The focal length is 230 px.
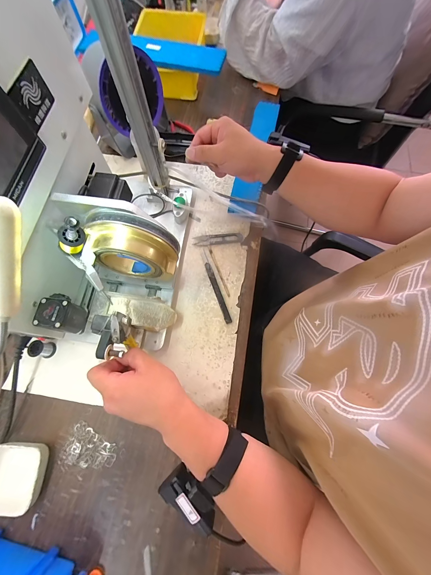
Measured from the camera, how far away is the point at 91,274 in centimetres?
27.3

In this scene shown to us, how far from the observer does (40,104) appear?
253mm

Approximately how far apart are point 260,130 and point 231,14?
240 mm

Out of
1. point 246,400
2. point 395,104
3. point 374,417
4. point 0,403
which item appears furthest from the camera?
point 395,104

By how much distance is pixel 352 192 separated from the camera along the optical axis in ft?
1.179

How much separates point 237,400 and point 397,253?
12.75 inches

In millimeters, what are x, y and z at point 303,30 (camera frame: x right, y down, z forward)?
(191, -558, 501)

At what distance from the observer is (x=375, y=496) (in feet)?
0.620

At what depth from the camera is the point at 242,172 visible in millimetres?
379

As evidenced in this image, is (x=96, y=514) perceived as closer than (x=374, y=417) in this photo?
No

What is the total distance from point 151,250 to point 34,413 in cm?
35.4

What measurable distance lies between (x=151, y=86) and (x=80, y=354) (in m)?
0.547

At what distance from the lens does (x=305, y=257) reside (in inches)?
22.94

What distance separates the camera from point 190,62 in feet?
1.705

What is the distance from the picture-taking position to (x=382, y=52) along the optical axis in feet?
2.045

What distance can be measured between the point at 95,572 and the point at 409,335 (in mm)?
507

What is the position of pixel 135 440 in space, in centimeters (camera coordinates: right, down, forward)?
(-12.8, 24.5, 36.9)

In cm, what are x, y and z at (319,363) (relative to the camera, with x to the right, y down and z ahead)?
(14.2, 10.4, 31.5)

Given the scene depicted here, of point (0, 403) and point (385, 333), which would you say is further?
point (0, 403)

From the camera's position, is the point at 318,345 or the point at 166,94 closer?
the point at 318,345

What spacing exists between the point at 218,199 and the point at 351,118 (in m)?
0.575

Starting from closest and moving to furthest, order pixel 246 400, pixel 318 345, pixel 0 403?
pixel 318 345 < pixel 0 403 < pixel 246 400

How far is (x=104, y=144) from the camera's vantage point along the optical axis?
1.801 feet
